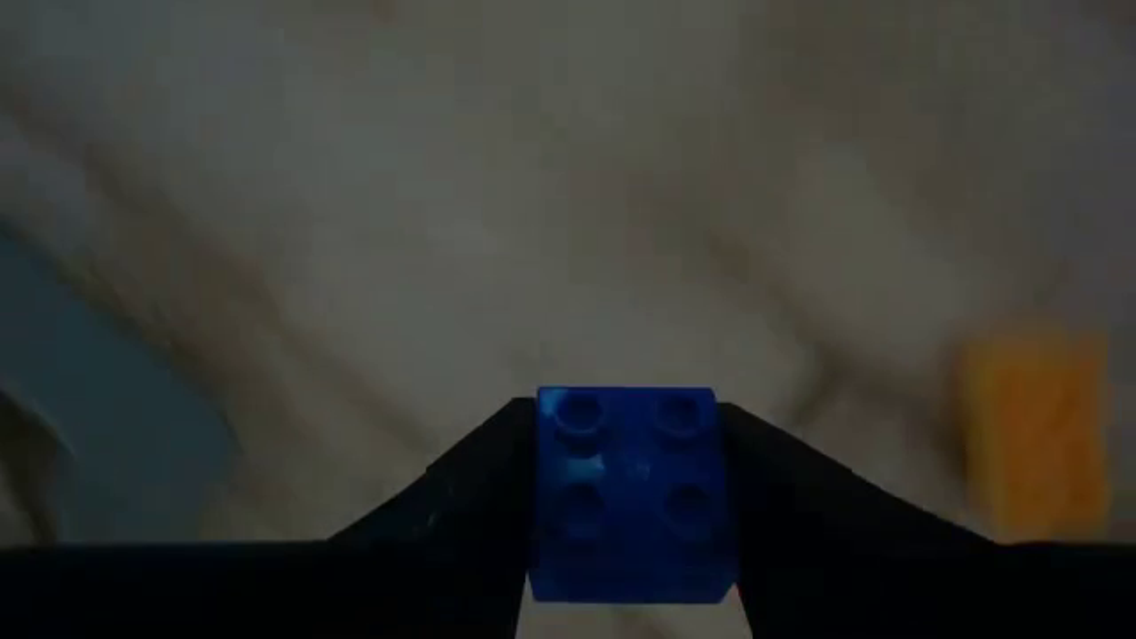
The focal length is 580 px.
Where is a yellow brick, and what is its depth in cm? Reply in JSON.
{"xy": [1033, 435], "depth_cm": 18.5}
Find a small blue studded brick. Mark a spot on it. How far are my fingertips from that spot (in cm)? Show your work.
Where the fingertips would meet: at (629, 421), depth ~ 10.9 cm
Small blue studded brick: at (625, 489), depth ~ 8.9 cm
Ahead = object depth - fingertip depth = 8.9 - 10.9 = -2.0 cm
Right of the fingertips ~ -0.3 cm
Down from the fingertips ~ 0.7 cm
Straight-line distance = sqrt(ahead**2 + right**2 + down**2) = sqrt((-2.0)**2 + (-0.3)**2 + 0.7**2) = 2.1 cm
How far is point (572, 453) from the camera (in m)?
0.091
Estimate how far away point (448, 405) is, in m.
0.237
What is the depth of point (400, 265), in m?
0.223
